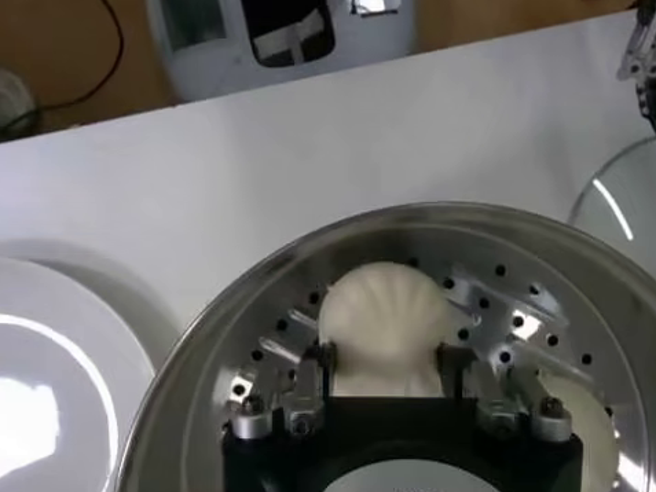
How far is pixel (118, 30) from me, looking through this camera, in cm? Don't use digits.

one hundred twenty centimetres

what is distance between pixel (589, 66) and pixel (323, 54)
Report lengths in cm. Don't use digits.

fifty-nine centimetres

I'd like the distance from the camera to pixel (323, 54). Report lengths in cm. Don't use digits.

ninety-one centimetres

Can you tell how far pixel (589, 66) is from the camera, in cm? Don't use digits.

forty-three centimetres

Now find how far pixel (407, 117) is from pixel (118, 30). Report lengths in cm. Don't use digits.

one hundred eight centimetres

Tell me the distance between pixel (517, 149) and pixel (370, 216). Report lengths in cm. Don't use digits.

twenty-nine centimetres

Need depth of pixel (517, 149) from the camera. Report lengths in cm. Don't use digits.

forty-two centimetres

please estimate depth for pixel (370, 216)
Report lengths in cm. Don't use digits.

twenty centimetres

